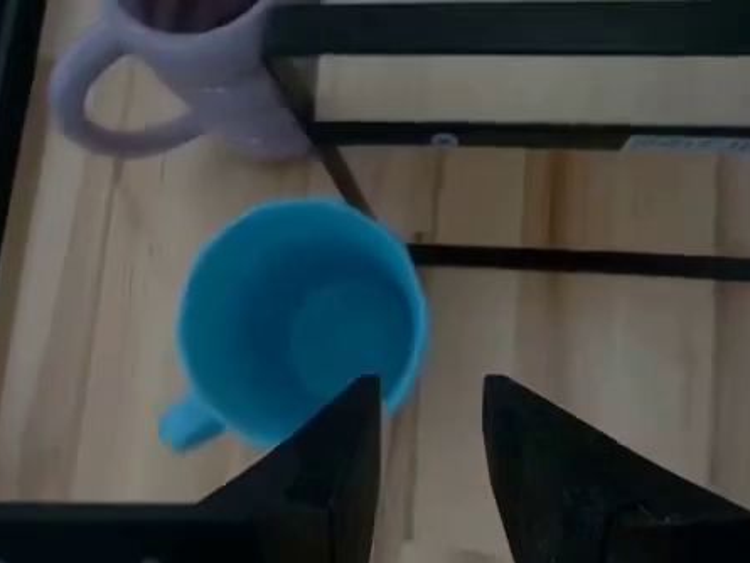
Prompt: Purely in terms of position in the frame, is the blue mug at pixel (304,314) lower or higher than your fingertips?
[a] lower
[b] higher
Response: [b]

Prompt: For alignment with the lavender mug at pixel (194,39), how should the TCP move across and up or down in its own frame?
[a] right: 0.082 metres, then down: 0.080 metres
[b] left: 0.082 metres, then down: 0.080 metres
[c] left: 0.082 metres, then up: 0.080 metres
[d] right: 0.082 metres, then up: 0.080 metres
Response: [c]

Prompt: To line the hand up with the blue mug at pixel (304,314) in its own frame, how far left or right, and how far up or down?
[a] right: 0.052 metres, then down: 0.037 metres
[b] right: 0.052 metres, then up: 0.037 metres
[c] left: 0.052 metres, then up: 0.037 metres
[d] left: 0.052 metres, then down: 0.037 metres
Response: [d]

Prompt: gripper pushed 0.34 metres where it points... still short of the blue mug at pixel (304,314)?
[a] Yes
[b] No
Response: [b]

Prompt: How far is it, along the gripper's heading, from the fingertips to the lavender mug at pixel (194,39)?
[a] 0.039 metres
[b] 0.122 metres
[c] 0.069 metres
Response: [b]

